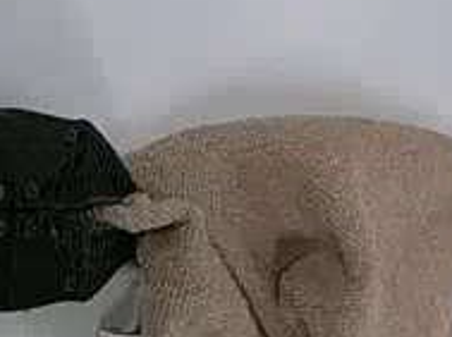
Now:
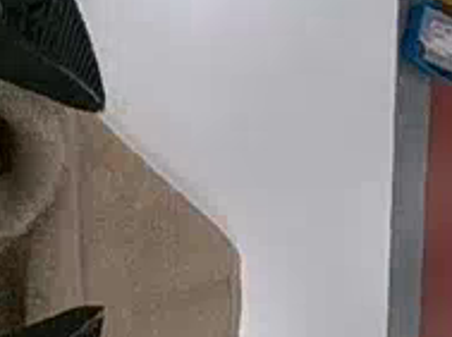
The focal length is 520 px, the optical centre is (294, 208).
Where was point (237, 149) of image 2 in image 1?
out of view
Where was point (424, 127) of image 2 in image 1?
out of view
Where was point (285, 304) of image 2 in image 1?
out of view
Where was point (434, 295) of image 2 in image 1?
out of view
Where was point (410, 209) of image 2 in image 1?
out of view
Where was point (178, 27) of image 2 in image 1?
out of view
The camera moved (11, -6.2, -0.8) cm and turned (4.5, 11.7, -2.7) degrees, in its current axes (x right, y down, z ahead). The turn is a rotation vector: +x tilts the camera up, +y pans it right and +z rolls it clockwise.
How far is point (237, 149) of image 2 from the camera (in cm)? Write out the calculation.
Same point in image 1: out of view, so can't triangulate
Depth ~ 35.1 cm
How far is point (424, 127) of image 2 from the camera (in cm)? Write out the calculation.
Same point in image 1: out of view, so can't triangulate
Depth ~ 213.7 cm
